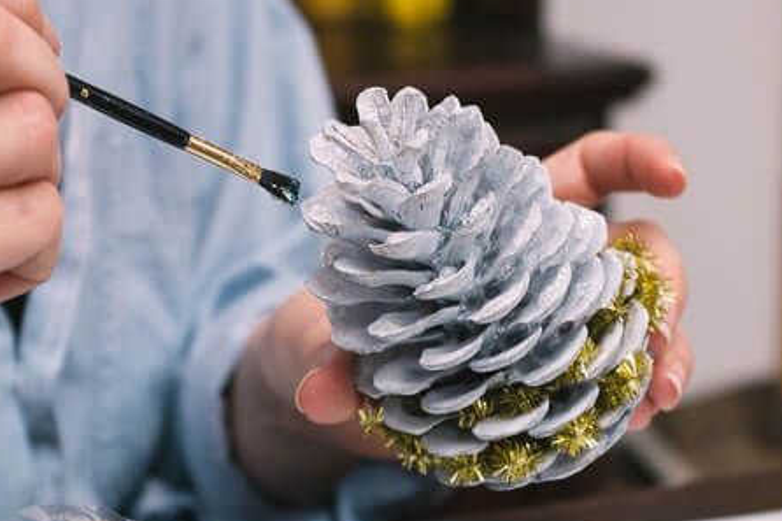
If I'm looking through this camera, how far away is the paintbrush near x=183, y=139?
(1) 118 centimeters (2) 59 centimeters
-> (2)
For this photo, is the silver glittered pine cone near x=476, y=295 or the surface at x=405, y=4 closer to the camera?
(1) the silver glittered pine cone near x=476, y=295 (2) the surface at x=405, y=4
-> (1)
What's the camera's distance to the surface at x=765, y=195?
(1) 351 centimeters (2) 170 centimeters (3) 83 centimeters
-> (2)
